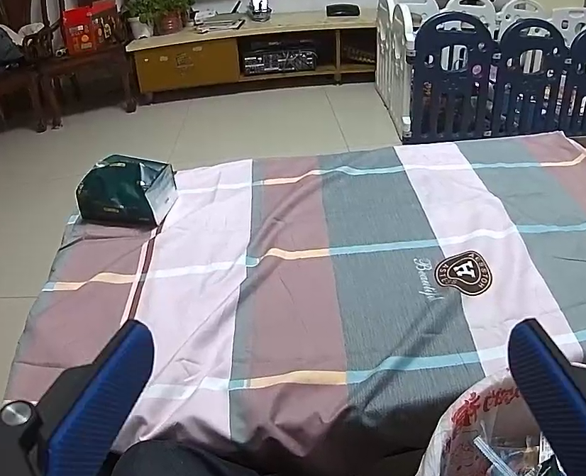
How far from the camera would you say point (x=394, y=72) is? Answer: Depth: 1.93 m.
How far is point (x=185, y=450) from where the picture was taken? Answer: Point (x=185, y=450) sits about 0.38 m away.
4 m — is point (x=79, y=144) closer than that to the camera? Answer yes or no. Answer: yes
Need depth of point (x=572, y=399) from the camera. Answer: Estimated at 0.08 m.
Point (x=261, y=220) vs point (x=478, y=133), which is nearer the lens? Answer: That's point (x=261, y=220).
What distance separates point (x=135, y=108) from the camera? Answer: Its depth is about 2.48 m.
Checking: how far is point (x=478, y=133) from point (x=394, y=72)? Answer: They're about 0.50 m apart.
